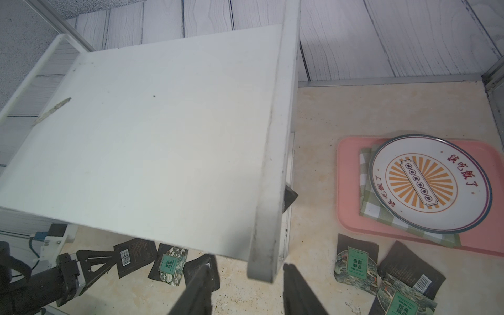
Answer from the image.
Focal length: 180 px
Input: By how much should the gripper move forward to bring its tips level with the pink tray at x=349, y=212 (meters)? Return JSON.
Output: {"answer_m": 0.25}
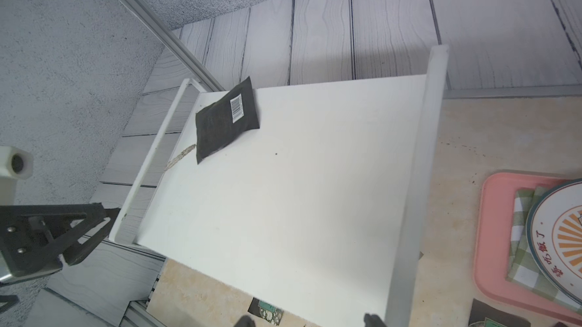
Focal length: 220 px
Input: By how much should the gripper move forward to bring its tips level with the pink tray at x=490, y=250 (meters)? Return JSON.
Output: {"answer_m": 0.25}
